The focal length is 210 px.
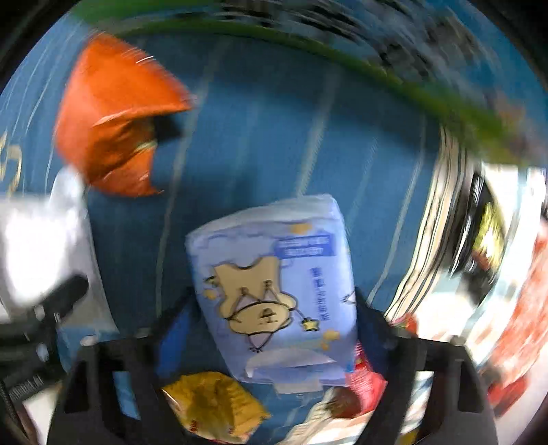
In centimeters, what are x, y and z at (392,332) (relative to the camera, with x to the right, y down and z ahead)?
(4.6, 3.9, 6.5)

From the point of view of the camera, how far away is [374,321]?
0.075m

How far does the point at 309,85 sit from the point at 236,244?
0.249ft

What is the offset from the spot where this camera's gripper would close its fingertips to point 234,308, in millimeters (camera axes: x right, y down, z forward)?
(-17, -5, -47)

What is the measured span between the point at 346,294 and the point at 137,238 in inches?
3.87

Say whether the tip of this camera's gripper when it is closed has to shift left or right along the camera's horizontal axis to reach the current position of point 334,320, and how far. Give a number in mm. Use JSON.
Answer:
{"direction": "right", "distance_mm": 24}

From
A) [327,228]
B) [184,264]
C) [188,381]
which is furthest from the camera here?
[188,381]

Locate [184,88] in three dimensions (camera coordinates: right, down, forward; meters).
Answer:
(-0.041, -0.066, 0.074)

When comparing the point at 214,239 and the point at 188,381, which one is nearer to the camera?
the point at 214,239

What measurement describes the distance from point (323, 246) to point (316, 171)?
34 millimetres

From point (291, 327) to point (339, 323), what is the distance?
20 millimetres

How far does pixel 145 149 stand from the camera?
0.259 ft

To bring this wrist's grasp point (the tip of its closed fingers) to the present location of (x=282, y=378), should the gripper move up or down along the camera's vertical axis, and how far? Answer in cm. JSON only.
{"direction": "down", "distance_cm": 3.7}

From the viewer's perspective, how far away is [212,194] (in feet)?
0.283

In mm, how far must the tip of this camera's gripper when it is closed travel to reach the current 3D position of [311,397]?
103

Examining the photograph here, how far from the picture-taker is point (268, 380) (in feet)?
0.289

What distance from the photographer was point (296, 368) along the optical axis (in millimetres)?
85

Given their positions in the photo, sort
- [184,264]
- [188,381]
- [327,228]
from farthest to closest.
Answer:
[188,381], [184,264], [327,228]

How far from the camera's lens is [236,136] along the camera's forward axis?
0.081 metres

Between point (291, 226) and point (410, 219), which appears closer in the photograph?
point (291, 226)

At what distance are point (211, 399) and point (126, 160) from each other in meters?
0.160

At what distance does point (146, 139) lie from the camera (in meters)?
0.077

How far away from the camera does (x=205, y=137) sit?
0.080m

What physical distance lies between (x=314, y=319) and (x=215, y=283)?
1.66 inches

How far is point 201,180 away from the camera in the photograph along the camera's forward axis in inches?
3.32

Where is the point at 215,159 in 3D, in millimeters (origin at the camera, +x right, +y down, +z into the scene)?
(-24, -30, 83)
